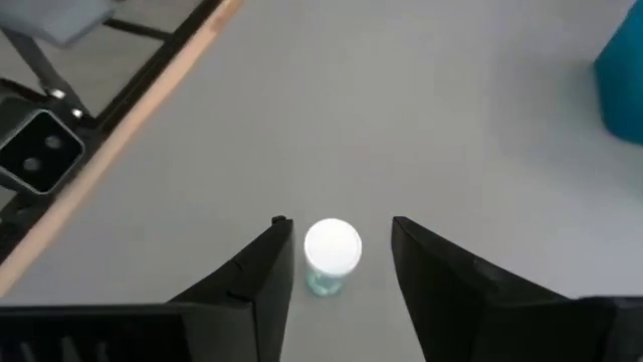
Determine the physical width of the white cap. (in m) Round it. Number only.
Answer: 0.03
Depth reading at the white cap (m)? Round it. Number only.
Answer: 0.17
